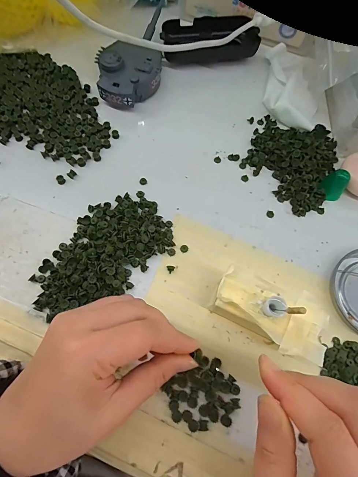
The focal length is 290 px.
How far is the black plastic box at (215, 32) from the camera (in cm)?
35.1
